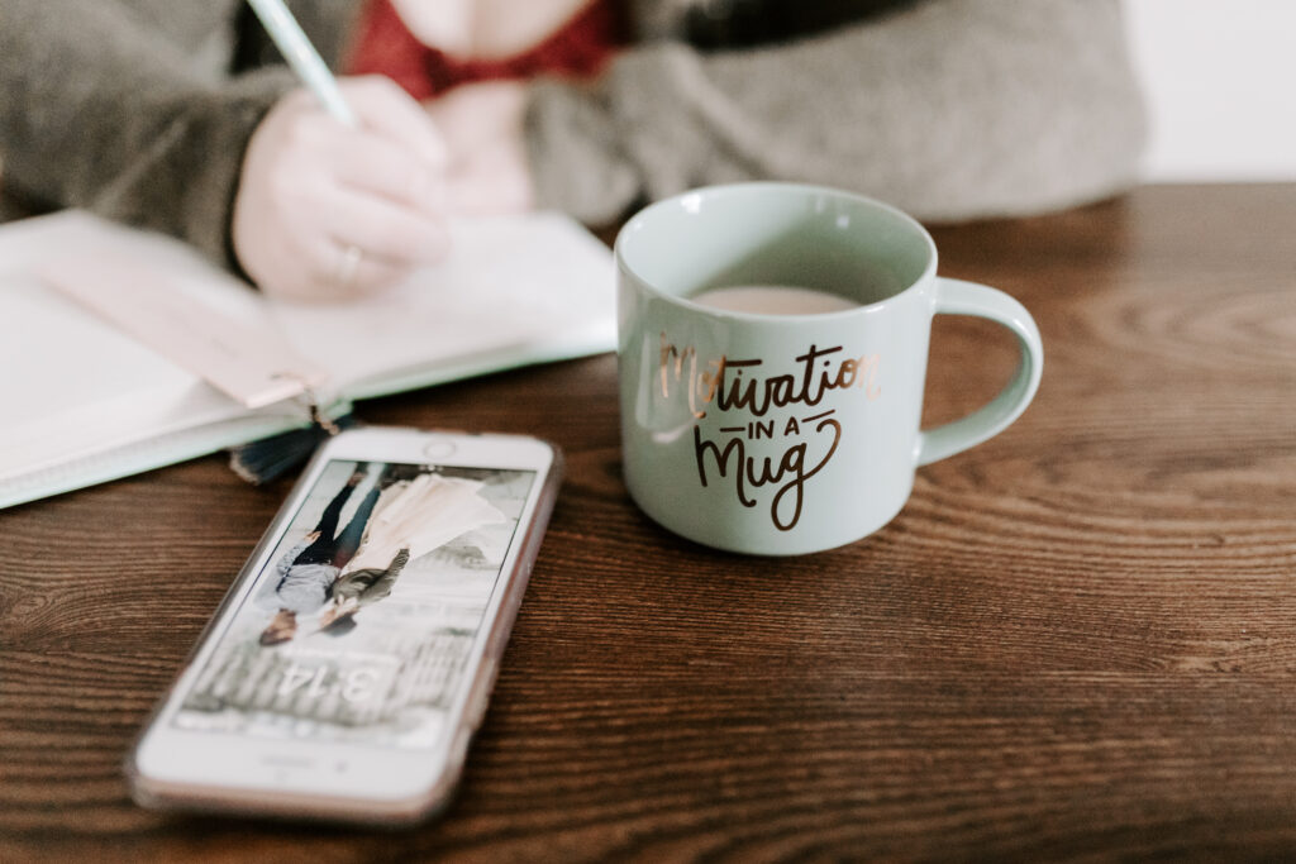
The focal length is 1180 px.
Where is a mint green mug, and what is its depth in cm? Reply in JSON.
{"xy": [787, 366], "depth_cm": 29.9}
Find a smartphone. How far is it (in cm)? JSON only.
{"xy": [357, 634], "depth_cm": 29.4}
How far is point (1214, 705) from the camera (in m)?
0.29
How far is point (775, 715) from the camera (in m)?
0.29
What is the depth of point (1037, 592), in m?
0.32
